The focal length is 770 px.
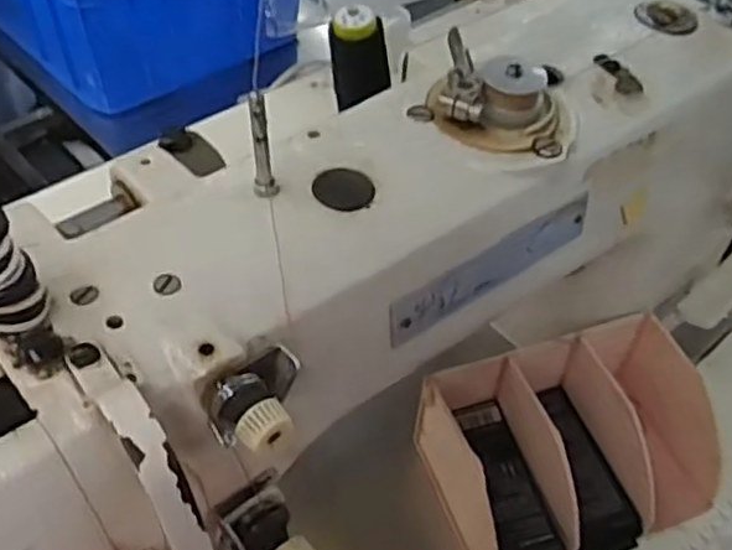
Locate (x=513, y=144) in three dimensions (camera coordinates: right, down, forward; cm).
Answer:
(5.5, -4.9, 28.6)

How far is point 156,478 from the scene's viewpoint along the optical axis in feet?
0.590

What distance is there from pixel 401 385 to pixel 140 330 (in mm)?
226

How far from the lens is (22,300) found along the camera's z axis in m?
0.219

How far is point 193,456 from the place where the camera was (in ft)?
0.775

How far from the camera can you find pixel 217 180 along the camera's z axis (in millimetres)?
273

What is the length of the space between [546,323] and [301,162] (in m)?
0.251

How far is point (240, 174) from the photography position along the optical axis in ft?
0.896

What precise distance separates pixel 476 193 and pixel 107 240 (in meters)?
0.123

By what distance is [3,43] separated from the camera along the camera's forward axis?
4.212 ft

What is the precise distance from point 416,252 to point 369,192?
0.088 ft

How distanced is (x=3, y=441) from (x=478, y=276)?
16.3 centimetres

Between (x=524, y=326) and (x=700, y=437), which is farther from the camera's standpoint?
(x=524, y=326)

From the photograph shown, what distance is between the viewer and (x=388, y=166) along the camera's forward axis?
274mm

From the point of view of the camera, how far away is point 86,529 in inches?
8.62

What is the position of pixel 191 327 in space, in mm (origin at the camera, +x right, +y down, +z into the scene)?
(-50, 15, 226)

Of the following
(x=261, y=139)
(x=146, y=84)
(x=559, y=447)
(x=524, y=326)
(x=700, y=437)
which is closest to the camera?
(x=261, y=139)

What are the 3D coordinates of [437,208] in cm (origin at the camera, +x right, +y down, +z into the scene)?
(2.5, -2.3, 26.4)

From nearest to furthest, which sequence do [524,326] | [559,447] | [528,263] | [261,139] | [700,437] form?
[261,139] → [528,263] → [559,447] → [700,437] → [524,326]

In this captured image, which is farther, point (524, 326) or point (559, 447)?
point (524, 326)

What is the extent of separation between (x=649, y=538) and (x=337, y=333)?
26.6cm

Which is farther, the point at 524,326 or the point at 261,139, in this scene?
the point at 524,326

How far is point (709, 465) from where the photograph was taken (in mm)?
427
